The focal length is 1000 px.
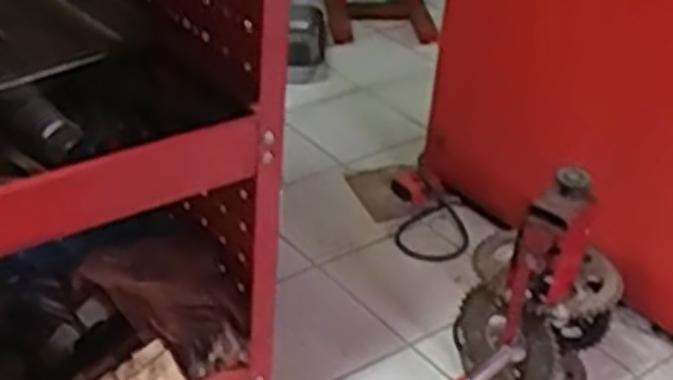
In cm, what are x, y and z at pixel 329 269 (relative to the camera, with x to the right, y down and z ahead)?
(-1.0, 11.1, 140.5)

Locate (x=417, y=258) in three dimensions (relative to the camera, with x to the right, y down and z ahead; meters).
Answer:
(0.116, 0.098, 1.442)

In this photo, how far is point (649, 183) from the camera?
1306 millimetres

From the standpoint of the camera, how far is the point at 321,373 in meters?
1.211

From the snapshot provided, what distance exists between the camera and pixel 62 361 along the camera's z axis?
3.348 feet

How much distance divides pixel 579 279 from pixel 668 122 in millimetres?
276

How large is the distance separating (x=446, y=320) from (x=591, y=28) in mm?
434

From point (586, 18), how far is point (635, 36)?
0.246 ft

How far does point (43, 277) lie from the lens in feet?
3.488

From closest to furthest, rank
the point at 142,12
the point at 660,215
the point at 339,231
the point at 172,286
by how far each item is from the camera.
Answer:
1. the point at 172,286
2. the point at 142,12
3. the point at 660,215
4. the point at 339,231

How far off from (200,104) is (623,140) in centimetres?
56.8

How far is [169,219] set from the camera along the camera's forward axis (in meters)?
1.115

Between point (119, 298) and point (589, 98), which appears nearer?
point (119, 298)

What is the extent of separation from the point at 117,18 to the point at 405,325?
535 mm

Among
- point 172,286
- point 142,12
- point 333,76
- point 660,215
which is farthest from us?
point 333,76

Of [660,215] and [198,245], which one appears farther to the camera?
[660,215]

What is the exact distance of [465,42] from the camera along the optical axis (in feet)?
4.788

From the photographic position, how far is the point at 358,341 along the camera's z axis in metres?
1.264

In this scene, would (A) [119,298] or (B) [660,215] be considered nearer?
(A) [119,298]

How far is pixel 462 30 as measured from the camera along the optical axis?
145.6 centimetres

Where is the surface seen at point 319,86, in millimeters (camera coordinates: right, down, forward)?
(-31, -188, 1828)

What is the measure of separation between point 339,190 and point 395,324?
304 mm

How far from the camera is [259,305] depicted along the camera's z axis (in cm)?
102.3
